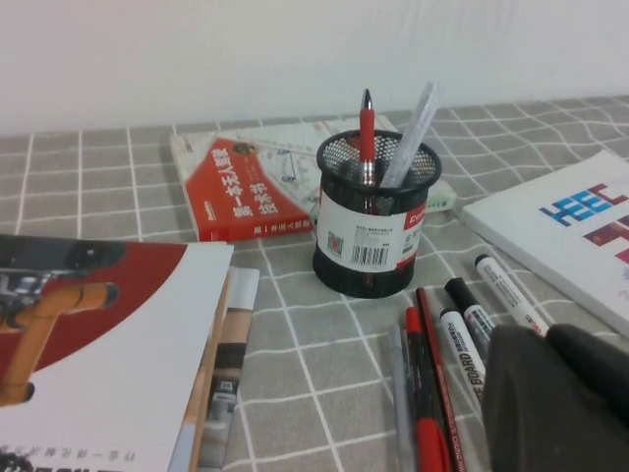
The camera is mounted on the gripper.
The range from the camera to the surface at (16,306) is 41.5 cm.
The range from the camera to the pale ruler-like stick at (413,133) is 43.2 cm.
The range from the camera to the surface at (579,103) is 77.7 cm.
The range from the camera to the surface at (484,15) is 69.2 cm.
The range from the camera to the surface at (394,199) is 40.5 cm.
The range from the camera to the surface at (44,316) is 40.7 cm.
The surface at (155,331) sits 39.5 cm from the camera.
